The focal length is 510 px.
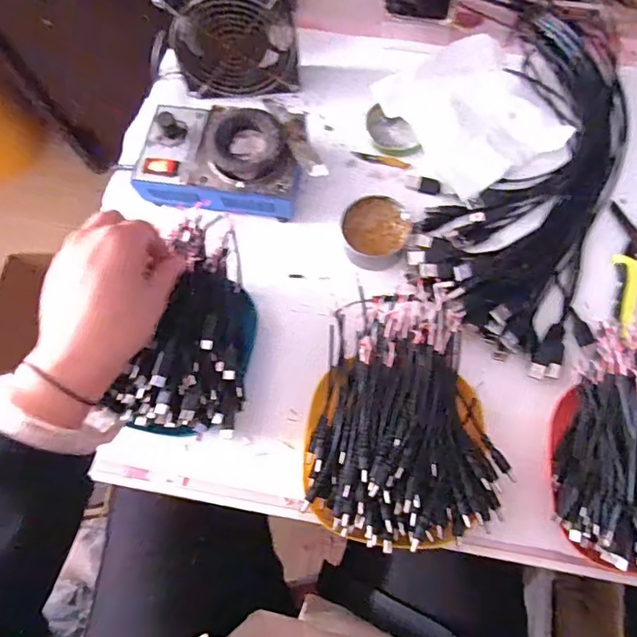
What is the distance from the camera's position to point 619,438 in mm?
344

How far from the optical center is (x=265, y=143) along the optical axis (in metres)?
0.459

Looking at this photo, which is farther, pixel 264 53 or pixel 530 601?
pixel 530 601

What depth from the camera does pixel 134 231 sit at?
350 millimetres

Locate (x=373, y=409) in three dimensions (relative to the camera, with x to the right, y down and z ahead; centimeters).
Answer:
(4.1, 6.8, 37.3)

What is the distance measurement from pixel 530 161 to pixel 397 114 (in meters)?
0.141

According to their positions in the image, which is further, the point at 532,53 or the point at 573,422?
the point at 532,53

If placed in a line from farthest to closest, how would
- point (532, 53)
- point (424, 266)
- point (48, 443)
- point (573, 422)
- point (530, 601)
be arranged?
point (530, 601), point (532, 53), point (424, 266), point (573, 422), point (48, 443)

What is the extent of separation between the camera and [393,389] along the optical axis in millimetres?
374

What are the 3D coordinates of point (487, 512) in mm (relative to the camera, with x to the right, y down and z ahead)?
(122, 139, 355)

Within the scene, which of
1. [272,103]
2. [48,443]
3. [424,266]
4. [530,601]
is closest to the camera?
[48,443]

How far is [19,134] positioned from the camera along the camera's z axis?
1.250 m

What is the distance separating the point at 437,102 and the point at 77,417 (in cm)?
42.2

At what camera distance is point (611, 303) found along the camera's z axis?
0.434 meters

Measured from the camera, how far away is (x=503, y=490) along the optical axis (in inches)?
14.24

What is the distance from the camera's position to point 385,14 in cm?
55.0

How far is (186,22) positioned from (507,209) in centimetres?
33.9

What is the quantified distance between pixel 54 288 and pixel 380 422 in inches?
9.28

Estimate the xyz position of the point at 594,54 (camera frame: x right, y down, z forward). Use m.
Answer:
(0.278, -0.265, 0.500)

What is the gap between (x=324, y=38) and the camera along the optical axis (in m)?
0.541

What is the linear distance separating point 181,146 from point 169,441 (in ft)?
0.900

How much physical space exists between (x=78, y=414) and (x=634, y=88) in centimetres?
59.3

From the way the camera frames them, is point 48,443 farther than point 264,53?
No
